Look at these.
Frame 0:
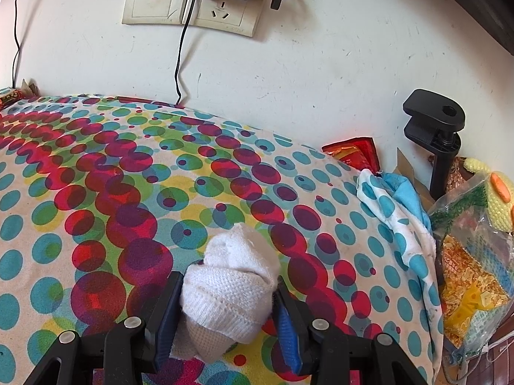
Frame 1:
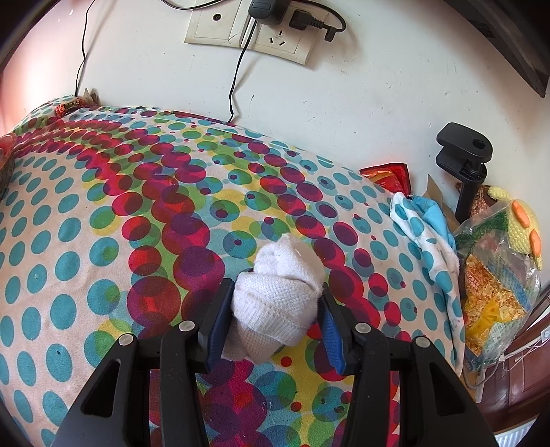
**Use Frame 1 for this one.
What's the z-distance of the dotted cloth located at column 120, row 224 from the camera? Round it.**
13 centimetres

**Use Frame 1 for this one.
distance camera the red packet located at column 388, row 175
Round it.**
27 centimetres

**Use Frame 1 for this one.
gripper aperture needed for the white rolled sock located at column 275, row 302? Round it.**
4 centimetres

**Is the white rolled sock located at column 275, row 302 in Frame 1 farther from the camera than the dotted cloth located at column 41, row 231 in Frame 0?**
no

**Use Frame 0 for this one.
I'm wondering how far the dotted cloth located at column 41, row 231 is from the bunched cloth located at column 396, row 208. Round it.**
31 centimetres

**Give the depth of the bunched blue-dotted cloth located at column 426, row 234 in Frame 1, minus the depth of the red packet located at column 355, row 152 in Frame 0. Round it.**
-6 centimetres

